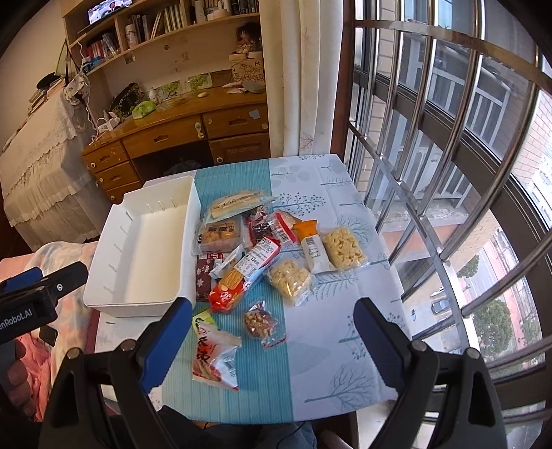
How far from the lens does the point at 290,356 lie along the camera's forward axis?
311 millimetres

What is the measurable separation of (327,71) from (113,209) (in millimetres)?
639

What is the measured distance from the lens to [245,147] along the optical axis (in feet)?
3.567

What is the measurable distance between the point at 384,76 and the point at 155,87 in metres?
1.449

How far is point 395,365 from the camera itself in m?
0.063

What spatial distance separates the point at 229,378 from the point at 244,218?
31.9 cm

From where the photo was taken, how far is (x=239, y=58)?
103.7 cm

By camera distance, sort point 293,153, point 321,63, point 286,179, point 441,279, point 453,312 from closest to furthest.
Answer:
point 453,312, point 441,279, point 321,63, point 286,179, point 293,153

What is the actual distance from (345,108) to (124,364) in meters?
0.824

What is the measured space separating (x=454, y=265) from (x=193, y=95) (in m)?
1.414

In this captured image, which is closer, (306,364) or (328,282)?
(306,364)

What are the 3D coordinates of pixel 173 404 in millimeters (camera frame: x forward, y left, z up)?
(249, 177, -306)

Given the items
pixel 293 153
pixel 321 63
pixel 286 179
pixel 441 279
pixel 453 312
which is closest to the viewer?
pixel 453 312

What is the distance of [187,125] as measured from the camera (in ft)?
3.100

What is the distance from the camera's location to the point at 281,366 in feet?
0.985

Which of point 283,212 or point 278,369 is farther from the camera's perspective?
point 283,212

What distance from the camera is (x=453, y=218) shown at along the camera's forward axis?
4.184ft

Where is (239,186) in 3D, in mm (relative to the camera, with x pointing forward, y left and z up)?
(587, 100, 105)

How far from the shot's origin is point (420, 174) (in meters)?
1.116

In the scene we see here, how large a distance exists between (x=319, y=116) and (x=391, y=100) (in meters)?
0.202

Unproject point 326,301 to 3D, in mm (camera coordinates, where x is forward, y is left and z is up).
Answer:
(370, -92, -138)

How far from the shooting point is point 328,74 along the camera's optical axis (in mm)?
429

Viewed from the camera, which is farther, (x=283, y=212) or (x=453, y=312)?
(x=283, y=212)
